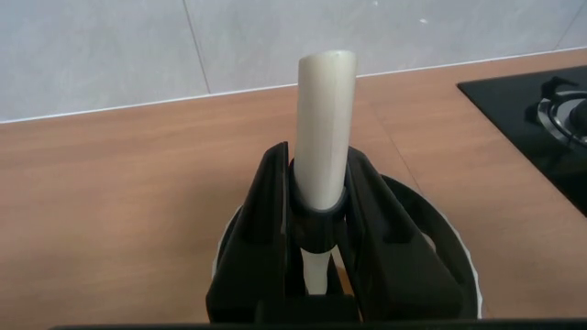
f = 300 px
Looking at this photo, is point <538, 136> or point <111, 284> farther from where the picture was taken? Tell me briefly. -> It would be point <538, 136>.
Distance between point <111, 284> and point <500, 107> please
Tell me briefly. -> roughly 74.8 centimeters
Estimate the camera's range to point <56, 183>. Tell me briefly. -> It's about 46.0 centimeters away.
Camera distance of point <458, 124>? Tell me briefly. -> It's roughly 57.5 centimeters from the lens.
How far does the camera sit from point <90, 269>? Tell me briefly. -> 36.8 centimeters or so.
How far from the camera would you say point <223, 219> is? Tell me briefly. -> It's roughly 41.8 centimeters from the lens.
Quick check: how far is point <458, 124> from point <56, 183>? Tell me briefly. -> approx 71.3 centimeters
